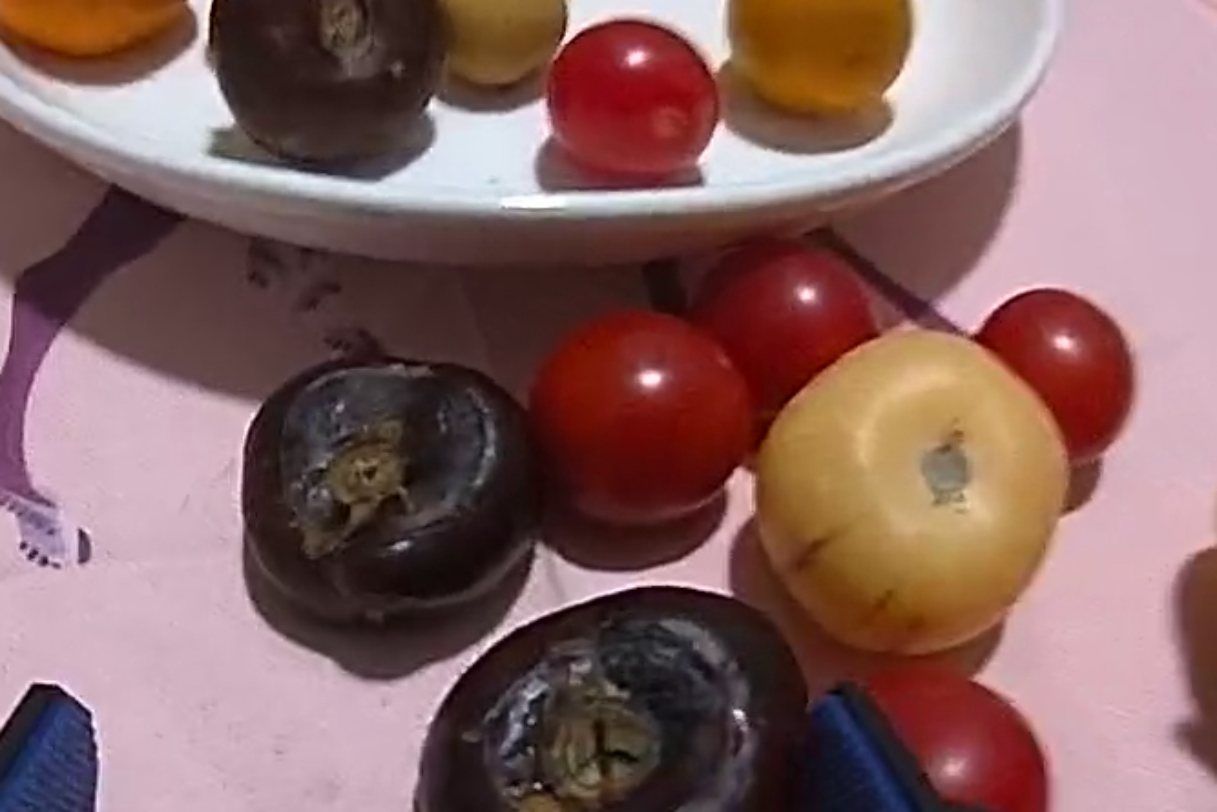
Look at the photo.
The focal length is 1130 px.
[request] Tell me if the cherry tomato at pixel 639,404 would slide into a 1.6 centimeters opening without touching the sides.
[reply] No.
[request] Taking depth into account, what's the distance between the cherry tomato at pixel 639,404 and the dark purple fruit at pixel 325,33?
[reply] The real-world distance between the cherry tomato at pixel 639,404 and the dark purple fruit at pixel 325,33 is approximately 0.087 meters.
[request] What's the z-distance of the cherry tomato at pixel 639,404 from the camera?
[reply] The distance from the camera to the cherry tomato at pixel 639,404 is 0.148 meters.
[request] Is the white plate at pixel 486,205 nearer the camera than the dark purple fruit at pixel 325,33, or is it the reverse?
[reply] The white plate at pixel 486,205 and the dark purple fruit at pixel 325,33 differ in depth, and the closer of them is the white plate.
